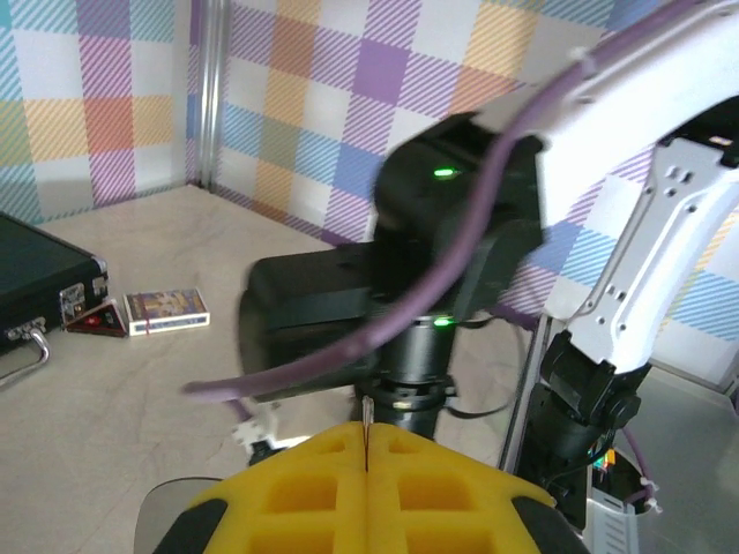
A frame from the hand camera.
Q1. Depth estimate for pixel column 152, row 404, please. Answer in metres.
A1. 0.436 m.

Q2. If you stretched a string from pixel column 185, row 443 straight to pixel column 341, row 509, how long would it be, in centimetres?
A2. 39.7 cm.

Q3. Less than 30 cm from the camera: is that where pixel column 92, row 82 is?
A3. No.

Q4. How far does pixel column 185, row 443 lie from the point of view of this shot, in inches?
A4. 16.0 in.

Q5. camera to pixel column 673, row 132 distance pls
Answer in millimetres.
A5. 344 mm.

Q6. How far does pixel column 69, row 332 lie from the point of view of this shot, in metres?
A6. 0.490 m.

